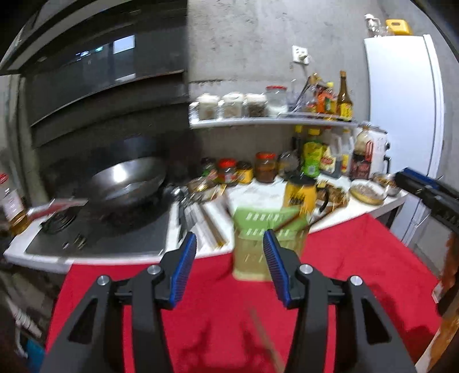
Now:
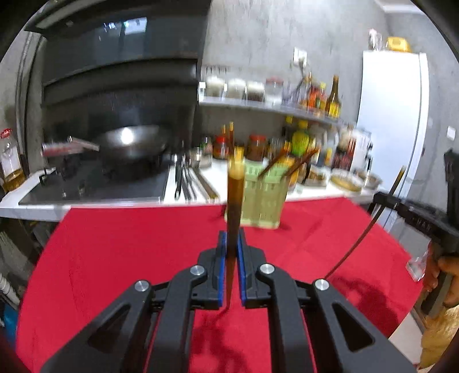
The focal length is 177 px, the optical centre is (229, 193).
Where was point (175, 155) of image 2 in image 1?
[177, 186]
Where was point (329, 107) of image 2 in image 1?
[340, 108]
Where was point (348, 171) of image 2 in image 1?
[367, 180]
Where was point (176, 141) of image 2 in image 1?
[177, 168]
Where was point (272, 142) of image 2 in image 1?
[282, 157]
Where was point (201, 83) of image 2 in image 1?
[192, 104]
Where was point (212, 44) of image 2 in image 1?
[198, 54]
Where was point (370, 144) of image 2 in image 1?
[387, 144]
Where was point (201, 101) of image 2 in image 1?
[195, 124]
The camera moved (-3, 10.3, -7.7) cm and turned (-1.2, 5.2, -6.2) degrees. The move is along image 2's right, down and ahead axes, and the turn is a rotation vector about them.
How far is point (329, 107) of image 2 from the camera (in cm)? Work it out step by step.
Same point in image 1: (340, 108)
Lens distortion: too large to triangulate
Depth by eye: about 76.6 cm
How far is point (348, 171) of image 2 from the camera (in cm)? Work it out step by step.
Same point in image 1: (367, 180)
Lens distortion: too large to triangulate
Depth by eye: about 82.2 cm
